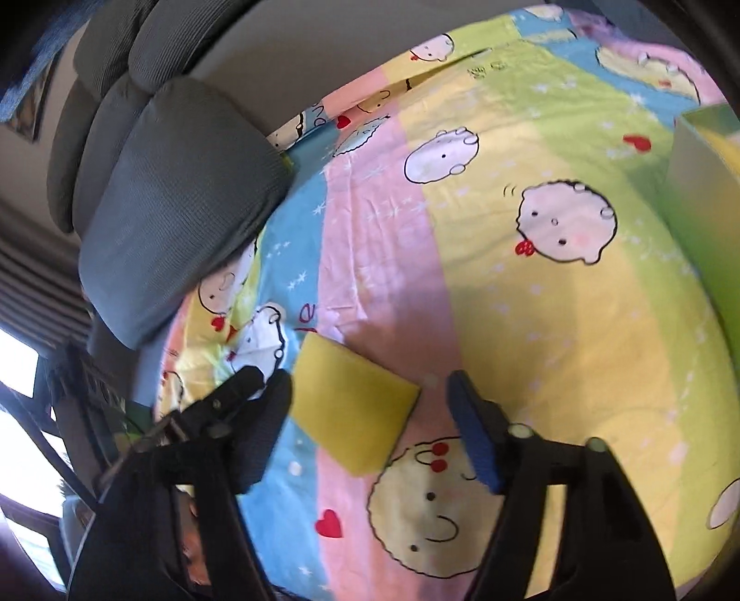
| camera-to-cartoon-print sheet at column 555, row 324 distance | 13 cm. |
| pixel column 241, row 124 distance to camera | 36 cm. |
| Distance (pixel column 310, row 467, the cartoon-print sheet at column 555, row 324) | 20 cm. |
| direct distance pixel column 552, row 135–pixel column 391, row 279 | 18 cm. |
